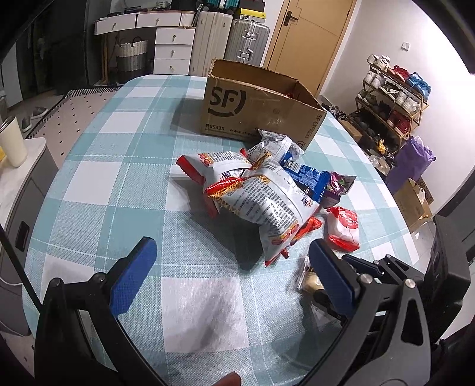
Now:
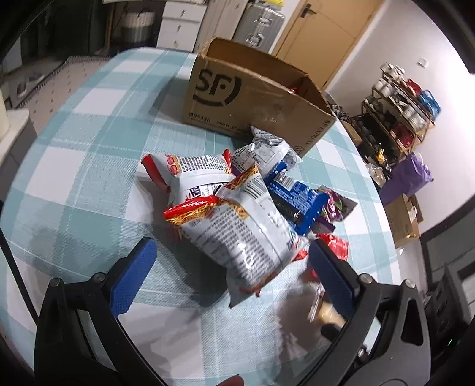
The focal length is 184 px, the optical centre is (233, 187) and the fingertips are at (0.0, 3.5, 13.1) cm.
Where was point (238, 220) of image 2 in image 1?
[263, 185]
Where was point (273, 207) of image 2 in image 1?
[287, 174]
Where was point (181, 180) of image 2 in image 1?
[214, 168]
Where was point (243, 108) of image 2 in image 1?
[250, 115]
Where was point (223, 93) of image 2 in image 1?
[233, 104]
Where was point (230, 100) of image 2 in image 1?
[239, 110]
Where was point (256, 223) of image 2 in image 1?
[277, 185]
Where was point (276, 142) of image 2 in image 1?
[281, 138]
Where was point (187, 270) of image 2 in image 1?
[224, 245]
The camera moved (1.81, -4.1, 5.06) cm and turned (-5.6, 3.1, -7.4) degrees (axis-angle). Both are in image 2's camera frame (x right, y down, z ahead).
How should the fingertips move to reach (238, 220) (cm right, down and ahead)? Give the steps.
In image 1: (263, 185)
Lens distortion: small
Corrected for the turn = (263, 185) rotated by (5.6, -3.1, 7.4) degrees = (254, 170)
Shift in y = 170 - 220 = -50 px
Pixels from centre = 170 - 187 = -17 px
Depth = (focal length * move down - pixels from centre * move ahead) / shift = (184 * (-4.1) - (-17) * 5.06) / (-50) = (-754.4 - (-86.02)) / (-50) = -668.38 / (-50) = 13.4 cm
Right of the camera = (x - centre x) * depth / focal length = (238 - 233) * 13.4 / 184 = 0.4 cm
Down from the camera = (y - centre y) * depth / focal length = (220 - 187) * 13.4 / 184 = 2.4 cm
Offset = (right, down, depth) - fingertips = (0.4, 2.4, 13.4) - (0.0, 3.5, 13.1) = (0.4, -1.1, 0.3) cm
Between the fingers? maybe
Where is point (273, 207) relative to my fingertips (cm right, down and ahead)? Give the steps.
In image 1: (287, 174)
Lens distortion: small
Corrected for the turn = (287, 174) rotated by (5.6, -3.1, 7.4) degrees = (279, 163)
Shift in y = 163 - 207 = -44 px
Pixels from centre = 163 - 187 = -24 px
Depth = (focal length * move down - pixels from centre * move ahead) / shift = (184 * (-4.1) - (-24) * 5.06) / (-44) = (-754.4 - (-121.44)) / (-44) = -632.96 / (-44) = 14.4 cm
Right of the camera: about 3.3 cm
Down from the camera: about 1.6 cm
Offset = (right, down, depth) - fingertips = (3.3, 1.6, 14.4) - (0.0, 3.5, 13.1) = (3.3, -1.9, 1.3) cm
Between the fingers? no
